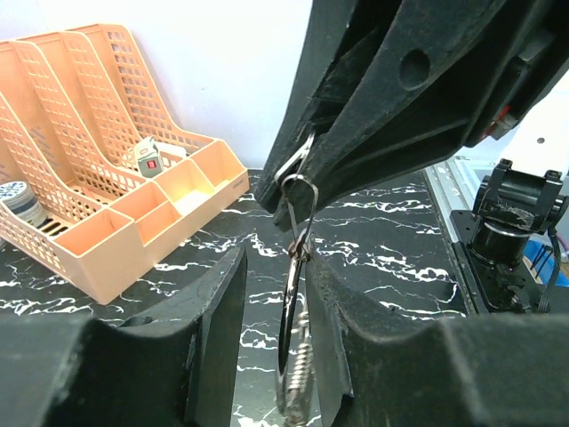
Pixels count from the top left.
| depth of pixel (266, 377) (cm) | 36.7 |
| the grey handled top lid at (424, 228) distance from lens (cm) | Not in frame |
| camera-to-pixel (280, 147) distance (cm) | 12.4 |
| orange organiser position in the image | (98, 258) |
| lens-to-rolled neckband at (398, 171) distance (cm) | No rolled neckband in this image |
